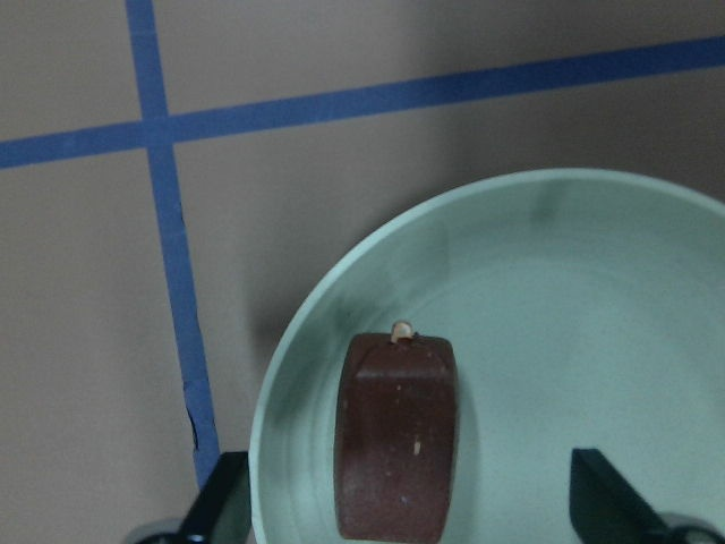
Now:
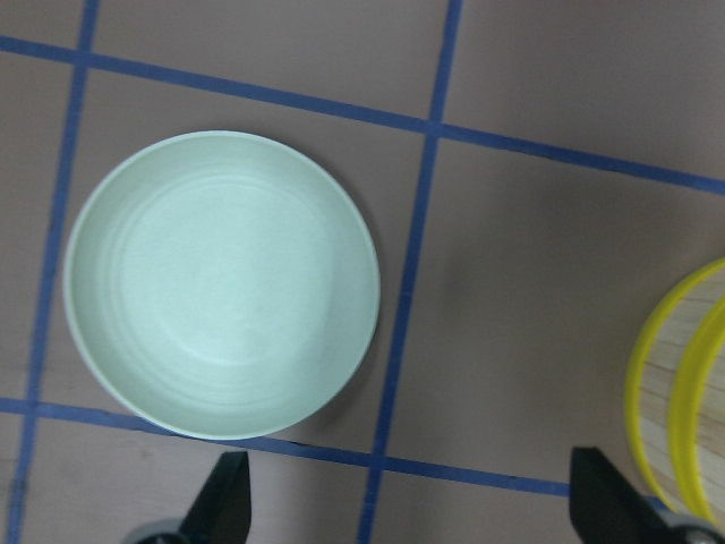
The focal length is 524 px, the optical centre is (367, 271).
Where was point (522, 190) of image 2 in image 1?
out of view
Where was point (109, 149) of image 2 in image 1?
[247, 277]
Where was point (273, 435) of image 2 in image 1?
out of view
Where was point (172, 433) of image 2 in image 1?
out of view
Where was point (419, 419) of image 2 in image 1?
out of view
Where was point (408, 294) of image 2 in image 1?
out of view
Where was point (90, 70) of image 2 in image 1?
[170, 149]
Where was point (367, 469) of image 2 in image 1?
out of view
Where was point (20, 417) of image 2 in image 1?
out of view
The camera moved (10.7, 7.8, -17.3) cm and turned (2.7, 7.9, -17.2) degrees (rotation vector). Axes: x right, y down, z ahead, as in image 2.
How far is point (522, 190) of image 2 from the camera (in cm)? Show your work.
In image 1: out of view, so can't triangulate
Estimated depth ≈ 37.6 cm
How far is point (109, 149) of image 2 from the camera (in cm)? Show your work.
In image 1: (247, 277)
Lens distortion: small
With the camera's turn undone = (247, 277) rotated by (-2.7, -7.9, 17.2) degrees = (169, 254)
Disparity in y = 254 − 149 = 105 px
Pixels from centre = 254 − 271 = -17 px
Depth = (focal length × move down − pixels from centre × move ahead) ÷ disparity = (524 × 7.8 − (-17) × (-17.3)) ÷ 105 = (4087.2 − 294.1) ÷ 105 = 3793.1 ÷ 105 = 36.1 cm
